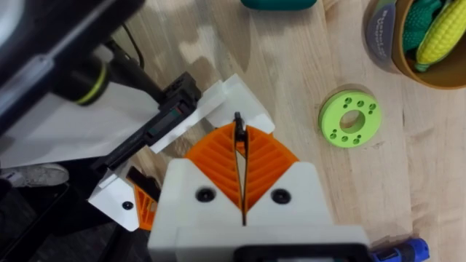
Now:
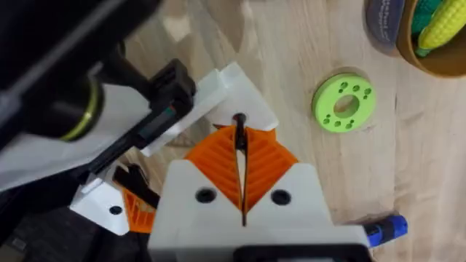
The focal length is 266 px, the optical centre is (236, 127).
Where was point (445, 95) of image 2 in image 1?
[455, 111]
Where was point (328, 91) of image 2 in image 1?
[332, 106]
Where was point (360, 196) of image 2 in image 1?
[374, 216]
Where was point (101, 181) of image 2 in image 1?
[116, 177]
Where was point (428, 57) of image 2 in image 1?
[428, 71]
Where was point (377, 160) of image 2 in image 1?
[390, 178]
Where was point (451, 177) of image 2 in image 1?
out of view
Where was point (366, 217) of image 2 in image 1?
[383, 239]
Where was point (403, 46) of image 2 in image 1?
[399, 61]
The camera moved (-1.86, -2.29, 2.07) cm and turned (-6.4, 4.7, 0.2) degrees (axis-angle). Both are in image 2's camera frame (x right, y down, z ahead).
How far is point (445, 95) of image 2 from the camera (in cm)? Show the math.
Match in image 1: (455, 111)
Lens distortion: small
With the camera's turn undone = (455, 111) rotated by (6.4, -4.7, -0.2) degrees = (423, 82)
Parallax in x = 423 − 445 = -22 px
Pixels from centre = 423 − 236 = 187 px
Depth = (focal length × move right − pixels from centre × move ahead) / parallax = (266 × (-1.86) − 187 × 2.07) / (-22) = (-494.76 − 387.09) / (-22) = -881.85 / (-22) = 40.1 cm
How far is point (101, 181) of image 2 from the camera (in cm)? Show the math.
Match in image 1: (116, 177)
Lens distortion: small
With the camera's turn undone = (116, 177) rotated by (6.4, -4.7, -0.2) degrees = (91, 149)
Parallax in y = 149 − 181 = -32 px
Pixels from centre = 149 − 127 = 22 px
Depth = (focal length × move down − pixels from centre × move ahead) / parallax = (266 × (-2.29) − 22 × 2.07) / (-32) = (-609.14 − 45.54) / (-32) = -654.68 / (-32) = 20.5 cm
